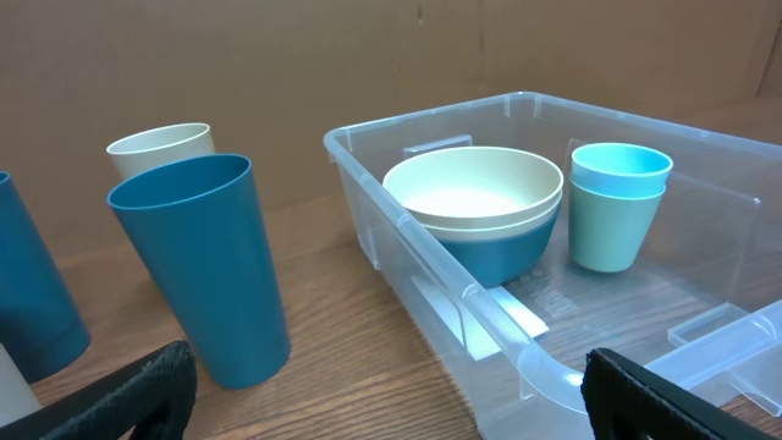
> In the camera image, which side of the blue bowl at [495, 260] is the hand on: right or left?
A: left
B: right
A: left
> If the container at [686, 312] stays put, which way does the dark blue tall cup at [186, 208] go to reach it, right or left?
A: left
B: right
B: right
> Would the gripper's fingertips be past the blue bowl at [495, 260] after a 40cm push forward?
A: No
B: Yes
B: Yes
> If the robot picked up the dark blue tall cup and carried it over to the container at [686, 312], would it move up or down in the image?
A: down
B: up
A: down
